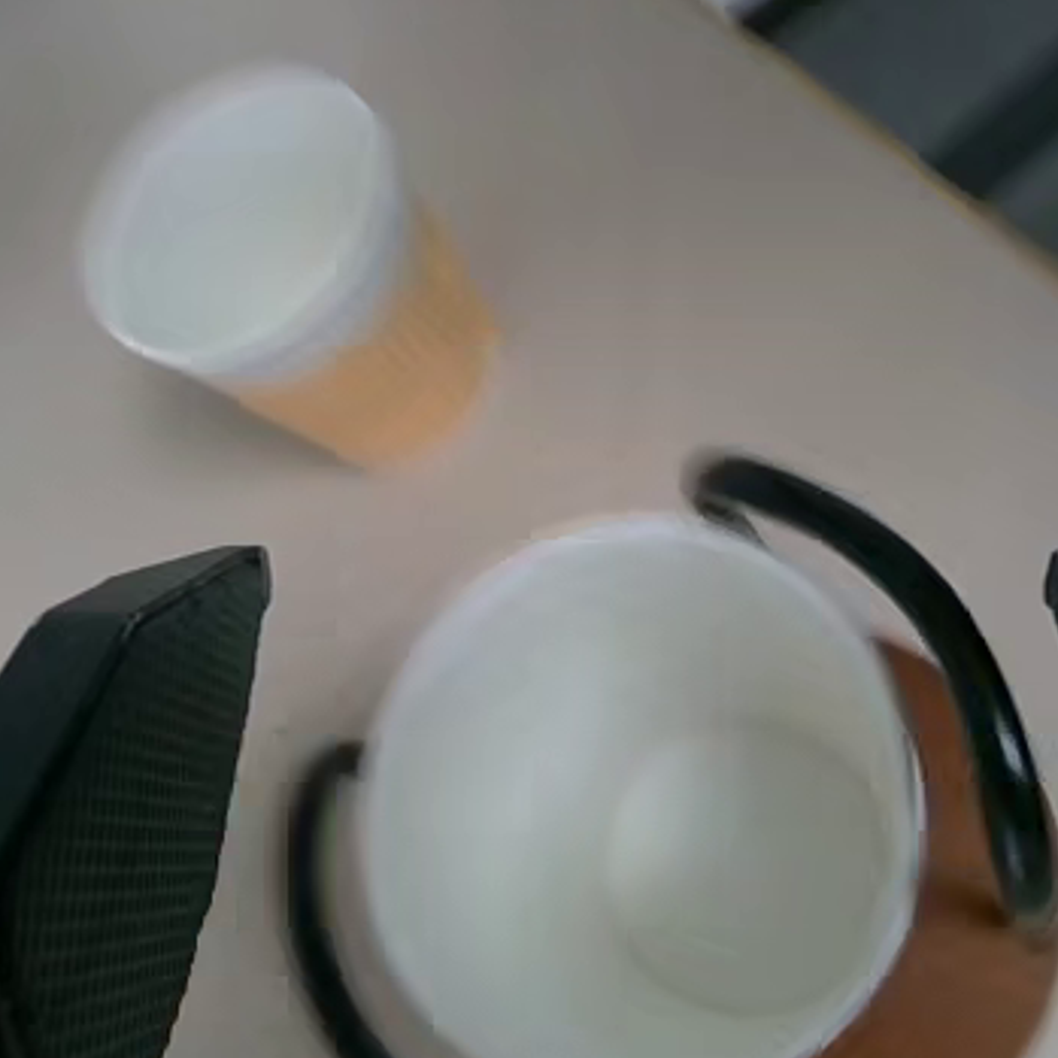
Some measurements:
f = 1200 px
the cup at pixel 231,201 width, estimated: 6.8cm
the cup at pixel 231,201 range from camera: 26.6cm
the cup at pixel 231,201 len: 10.4cm
